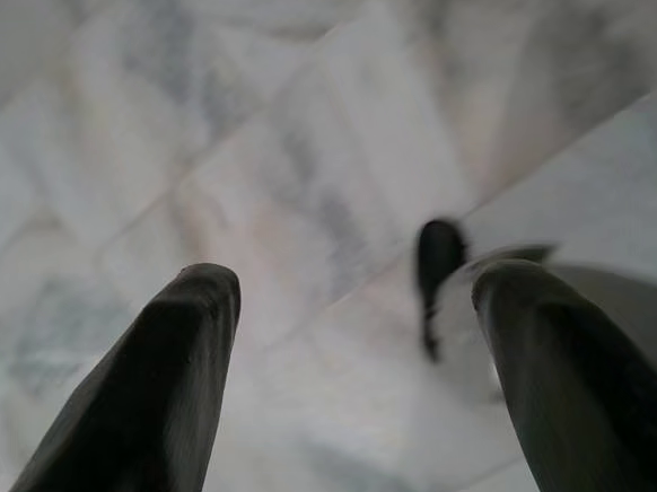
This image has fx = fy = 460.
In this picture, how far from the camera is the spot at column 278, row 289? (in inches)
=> 25.6 in
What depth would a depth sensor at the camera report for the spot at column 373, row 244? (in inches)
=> 24.7 in
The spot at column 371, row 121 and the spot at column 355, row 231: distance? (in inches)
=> 5.9 in
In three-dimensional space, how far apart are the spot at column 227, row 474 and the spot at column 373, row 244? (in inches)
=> 16.2 in
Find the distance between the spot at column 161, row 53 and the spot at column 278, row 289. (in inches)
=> 15.2 in
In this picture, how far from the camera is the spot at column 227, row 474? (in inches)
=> 26.9 in
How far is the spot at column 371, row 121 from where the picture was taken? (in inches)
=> 24.2 in
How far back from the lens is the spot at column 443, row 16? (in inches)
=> 23.5 in
